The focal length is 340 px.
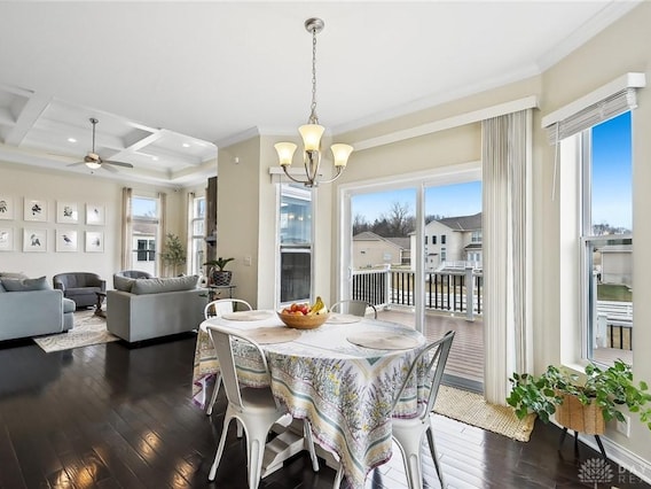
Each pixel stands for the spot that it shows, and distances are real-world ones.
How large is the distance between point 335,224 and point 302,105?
153 centimetres

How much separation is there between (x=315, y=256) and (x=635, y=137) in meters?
3.30

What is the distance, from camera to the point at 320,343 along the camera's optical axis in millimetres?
1971

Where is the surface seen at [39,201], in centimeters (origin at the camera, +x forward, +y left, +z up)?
(716, 576, 87)

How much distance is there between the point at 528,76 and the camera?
2904 mm

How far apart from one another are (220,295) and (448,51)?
421 cm

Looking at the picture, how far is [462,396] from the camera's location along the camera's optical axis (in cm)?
309

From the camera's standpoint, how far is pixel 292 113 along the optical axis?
4.05 meters

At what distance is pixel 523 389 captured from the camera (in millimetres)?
2301

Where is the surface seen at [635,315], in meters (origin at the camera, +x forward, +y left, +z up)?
(2.04, -1.92, -0.44)

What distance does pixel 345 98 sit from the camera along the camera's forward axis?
143 inches

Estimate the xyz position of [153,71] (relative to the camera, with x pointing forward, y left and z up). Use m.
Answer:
(3.19, 1.57, 1.57)

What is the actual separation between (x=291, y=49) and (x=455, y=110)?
1.70 m

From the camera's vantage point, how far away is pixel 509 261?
2918 millimetres

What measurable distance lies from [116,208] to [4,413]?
627cm

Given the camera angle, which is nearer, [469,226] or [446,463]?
[446,463]

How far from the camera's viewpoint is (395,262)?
409cm

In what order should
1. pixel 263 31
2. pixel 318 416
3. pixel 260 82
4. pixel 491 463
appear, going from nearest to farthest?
pixel 318 416
pixel 491 463
pixel 263 31
pixel 260 82

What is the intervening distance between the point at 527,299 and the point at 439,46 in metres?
2.17

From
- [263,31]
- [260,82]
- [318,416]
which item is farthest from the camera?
[260,82]

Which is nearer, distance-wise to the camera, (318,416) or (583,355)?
(318,416)

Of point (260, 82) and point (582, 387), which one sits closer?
point (582, 387)

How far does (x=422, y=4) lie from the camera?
87.2 inches
